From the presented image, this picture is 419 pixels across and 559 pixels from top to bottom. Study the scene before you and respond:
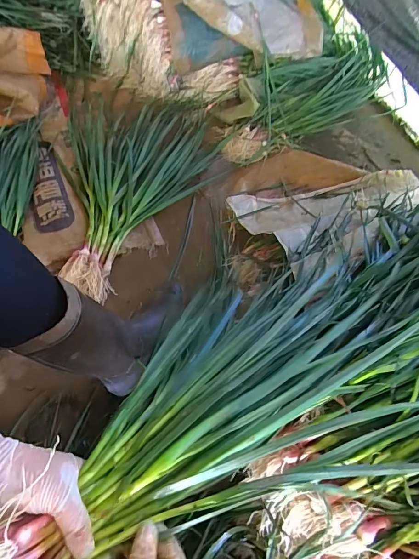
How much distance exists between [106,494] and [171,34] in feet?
3.25

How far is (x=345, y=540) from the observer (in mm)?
342

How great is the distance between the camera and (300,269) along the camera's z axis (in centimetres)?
61.2

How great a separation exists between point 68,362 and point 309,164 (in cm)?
76.2

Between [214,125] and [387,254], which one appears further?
[214,125]

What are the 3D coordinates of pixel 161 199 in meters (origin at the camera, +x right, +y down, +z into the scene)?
(-0.116, -0.192, 0.829)

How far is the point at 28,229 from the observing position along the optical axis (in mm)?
768

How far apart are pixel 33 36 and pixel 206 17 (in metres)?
0.53

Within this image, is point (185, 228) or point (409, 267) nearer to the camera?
point (409, 267)

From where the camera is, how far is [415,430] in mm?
369

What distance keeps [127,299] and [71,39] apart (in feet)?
3.02

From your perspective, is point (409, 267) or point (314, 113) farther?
point (314, 113)

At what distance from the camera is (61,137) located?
0.98 m

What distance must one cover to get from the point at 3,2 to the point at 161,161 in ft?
2.58

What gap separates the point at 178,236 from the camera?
0.81m

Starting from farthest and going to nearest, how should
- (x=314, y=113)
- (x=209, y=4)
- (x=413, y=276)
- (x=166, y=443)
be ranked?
(x=314, y=113), (x=209, y=4), (x=413, y=276), (x=166, y=443)

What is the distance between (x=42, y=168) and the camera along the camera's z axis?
0.88m

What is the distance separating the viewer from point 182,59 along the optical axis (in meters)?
0.92

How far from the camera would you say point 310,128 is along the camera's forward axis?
3.186 ft

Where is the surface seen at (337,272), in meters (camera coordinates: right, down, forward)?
(0.197, -0.011, 0.532)

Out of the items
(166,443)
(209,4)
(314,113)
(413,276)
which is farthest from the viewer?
(314,113)

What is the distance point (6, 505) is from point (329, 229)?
2.117 feet

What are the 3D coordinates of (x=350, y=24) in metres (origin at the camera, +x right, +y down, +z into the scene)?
(0.407, -0.736, 1.000)
